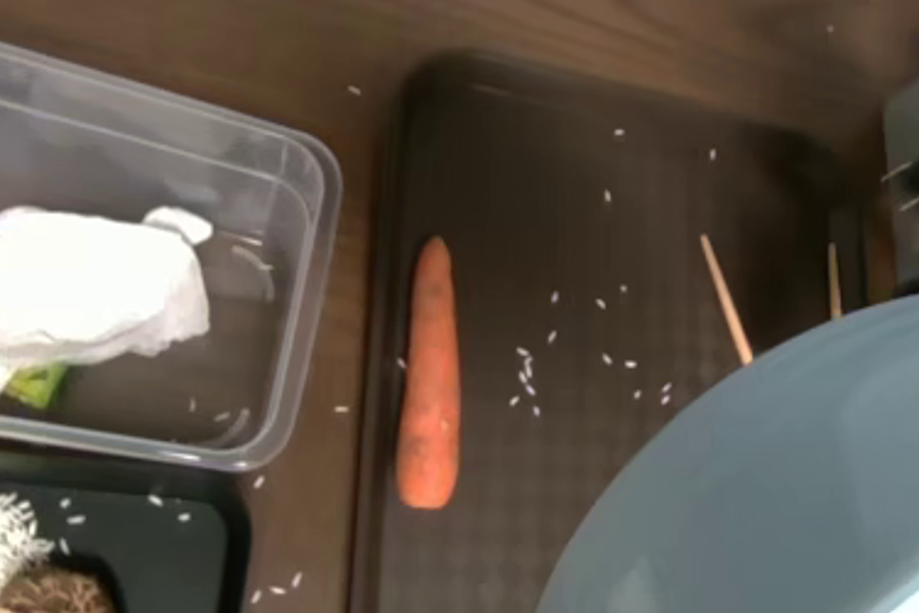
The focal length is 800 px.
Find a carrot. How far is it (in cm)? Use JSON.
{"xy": [432, 400], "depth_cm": 37.5}
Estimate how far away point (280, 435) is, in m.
0.275
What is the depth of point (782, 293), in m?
0.484
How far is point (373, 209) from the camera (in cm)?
40.9
